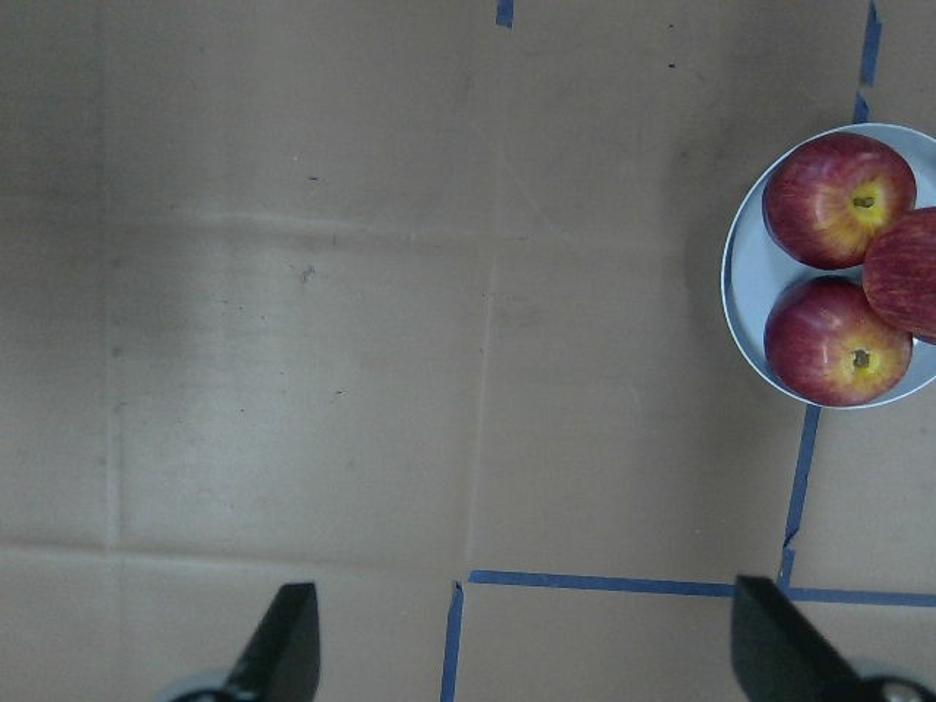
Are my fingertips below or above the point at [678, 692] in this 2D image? Above.
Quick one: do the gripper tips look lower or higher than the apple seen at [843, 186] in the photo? Lower.
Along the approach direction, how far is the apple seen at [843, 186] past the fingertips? Roughly 23.2 centimetres.
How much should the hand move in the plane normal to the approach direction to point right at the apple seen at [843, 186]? Right: 19.2 centimetres, up: 12.7 centimetres.
